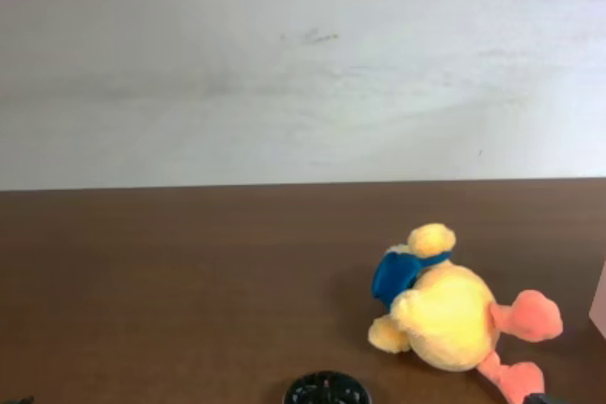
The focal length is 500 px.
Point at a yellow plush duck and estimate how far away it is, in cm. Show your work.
Location: (446, 321)
Edges: (377, 271), (534, 341)
Apparent size = √((534 − 377)² + (341 − 271)²) = 172 px
Actual size ≈ 10.9 cm
Distance from the camera = focal length × actual size ÷ apparent size = 500 × 10.9 ÷ 172 = 31.7 cm
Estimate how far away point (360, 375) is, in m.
0.338
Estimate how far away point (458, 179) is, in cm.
60.6
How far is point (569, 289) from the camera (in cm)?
40.3
